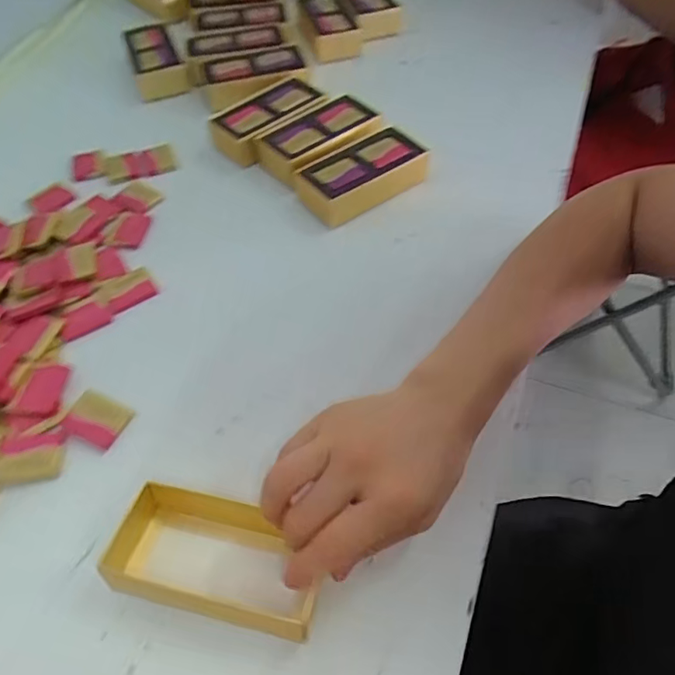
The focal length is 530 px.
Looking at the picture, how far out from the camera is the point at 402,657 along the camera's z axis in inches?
11.20

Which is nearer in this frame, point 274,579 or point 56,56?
point 274,579

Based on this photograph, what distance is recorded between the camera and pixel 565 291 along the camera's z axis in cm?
34.1

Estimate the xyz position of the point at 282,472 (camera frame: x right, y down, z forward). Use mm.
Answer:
(-29, 69, 271)

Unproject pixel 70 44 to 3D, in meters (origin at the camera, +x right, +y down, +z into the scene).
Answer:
(-0.297, -0.326, 0.587)

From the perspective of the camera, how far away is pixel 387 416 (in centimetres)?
29.2

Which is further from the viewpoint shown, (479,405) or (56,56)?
(56,56)

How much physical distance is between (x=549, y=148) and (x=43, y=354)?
103.9cm

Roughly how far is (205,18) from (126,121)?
0.156 meters

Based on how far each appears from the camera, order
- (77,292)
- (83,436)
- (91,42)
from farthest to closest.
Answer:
(91,42), (77,292), (83,436)

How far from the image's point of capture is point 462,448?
290mm

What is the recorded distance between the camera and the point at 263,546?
0.316 meters

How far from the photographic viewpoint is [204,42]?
0.580 metres

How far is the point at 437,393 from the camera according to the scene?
30.5cm

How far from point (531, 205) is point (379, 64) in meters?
0.689

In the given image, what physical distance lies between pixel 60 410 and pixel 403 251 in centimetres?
29.8

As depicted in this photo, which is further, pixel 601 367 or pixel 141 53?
pixel 601 367

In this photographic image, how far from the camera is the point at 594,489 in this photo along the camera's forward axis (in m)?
1.016

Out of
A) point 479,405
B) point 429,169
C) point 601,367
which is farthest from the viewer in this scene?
point 601,367

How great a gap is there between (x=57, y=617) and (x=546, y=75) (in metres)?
0.971

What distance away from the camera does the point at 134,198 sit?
495 millimetres

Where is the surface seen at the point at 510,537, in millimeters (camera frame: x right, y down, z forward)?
(146, 169, 446)

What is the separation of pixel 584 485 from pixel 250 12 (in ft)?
3.210
